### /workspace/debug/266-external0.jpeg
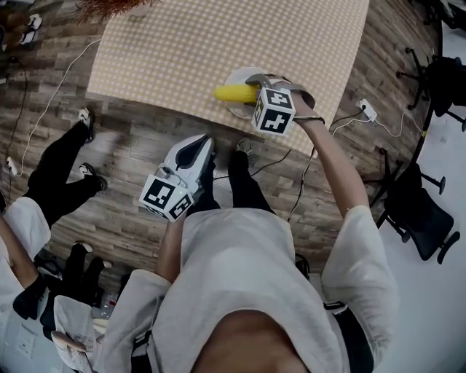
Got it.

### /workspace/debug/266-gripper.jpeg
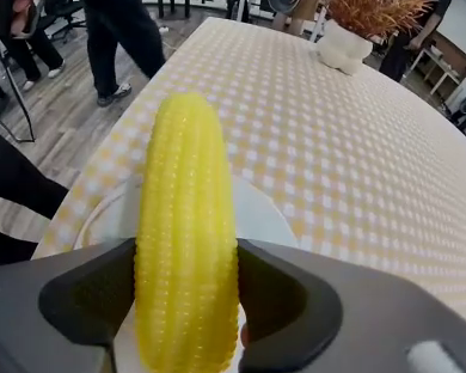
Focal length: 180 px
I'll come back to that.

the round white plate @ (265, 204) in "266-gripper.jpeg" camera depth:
14.6 cm
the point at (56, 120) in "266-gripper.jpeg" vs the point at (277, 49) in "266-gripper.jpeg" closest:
The point at (277, 49) in "266-gripper.jpeg"
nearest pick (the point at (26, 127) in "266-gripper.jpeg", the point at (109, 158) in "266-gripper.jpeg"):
The point at (109, 158) in "266-gripper.jpeg"
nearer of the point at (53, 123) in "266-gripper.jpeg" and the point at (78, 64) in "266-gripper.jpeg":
The point at (53, 123) in "266-gripper.jpeg"
